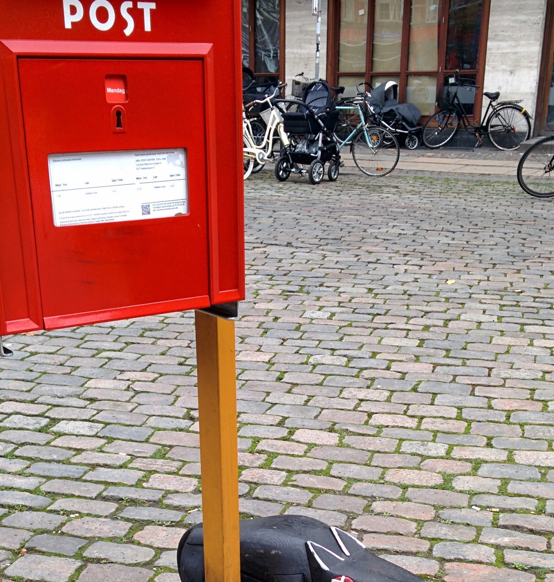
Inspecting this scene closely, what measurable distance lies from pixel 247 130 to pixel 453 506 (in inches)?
380

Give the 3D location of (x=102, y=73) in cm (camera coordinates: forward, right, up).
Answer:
(175, -36, 45)

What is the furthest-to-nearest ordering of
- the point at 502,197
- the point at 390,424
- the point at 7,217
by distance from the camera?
1. the point at 502,197
2. the point at 390,424
3. the point at 7,217

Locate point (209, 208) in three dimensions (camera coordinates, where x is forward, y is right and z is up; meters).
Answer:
(1.98, -0.16, 0.20)

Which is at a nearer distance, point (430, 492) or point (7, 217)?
point (7, 217)

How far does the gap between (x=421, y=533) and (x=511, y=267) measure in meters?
4.63

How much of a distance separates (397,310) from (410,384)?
152 cm

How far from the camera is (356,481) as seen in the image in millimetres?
3627

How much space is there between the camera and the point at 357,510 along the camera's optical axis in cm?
338

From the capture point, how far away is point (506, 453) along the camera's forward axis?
3901 mm

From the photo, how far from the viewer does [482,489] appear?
356 cm

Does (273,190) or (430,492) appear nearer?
(430,492)

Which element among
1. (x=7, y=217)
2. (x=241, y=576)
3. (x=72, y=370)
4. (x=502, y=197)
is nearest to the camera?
(x=7, y=217)

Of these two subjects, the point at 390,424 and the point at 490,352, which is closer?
the point at 390,424

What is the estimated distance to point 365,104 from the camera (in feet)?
48.9

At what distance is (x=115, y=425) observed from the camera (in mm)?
4221

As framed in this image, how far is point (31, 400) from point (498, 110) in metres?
13.5

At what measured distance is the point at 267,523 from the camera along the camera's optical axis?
2493mm

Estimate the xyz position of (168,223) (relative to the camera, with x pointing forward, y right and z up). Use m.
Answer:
(1.93, -0.25, 0.16)

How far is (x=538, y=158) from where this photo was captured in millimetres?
10768

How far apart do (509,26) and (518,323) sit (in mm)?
11904

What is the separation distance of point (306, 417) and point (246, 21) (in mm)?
16637

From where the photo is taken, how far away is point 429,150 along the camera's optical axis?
53.8ft
